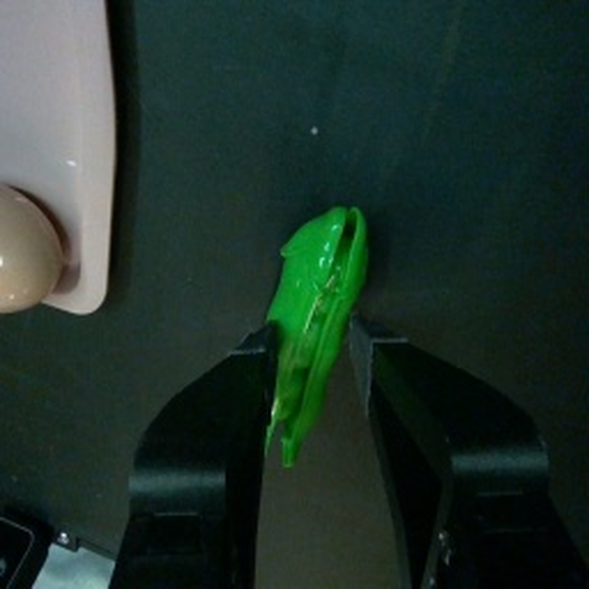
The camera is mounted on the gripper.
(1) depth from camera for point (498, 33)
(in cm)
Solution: 12.3 centimetres
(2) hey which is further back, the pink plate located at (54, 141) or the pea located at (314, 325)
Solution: The pink plate
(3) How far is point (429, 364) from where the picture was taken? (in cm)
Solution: 10.0 centimetres
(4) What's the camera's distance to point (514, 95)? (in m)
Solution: 0.129 metres
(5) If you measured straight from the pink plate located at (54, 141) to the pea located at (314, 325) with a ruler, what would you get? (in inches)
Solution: 5.3 inches
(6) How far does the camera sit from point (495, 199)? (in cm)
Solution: 14.2 centimetres
